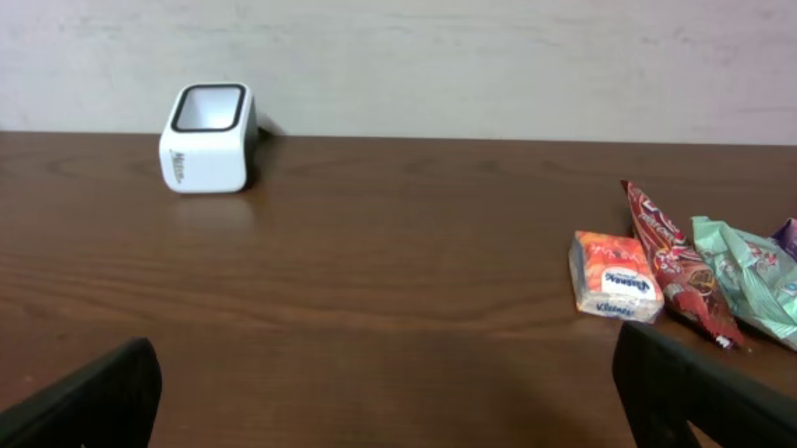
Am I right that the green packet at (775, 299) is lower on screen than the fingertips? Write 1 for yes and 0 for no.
0.

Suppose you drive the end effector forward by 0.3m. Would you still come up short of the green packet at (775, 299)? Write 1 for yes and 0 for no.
0

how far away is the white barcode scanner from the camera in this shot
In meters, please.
0.466m.

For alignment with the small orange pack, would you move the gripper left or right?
Right.

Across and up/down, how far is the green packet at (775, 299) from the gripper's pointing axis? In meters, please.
Right 0.256m and down 0.103m.

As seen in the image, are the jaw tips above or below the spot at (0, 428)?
Above.

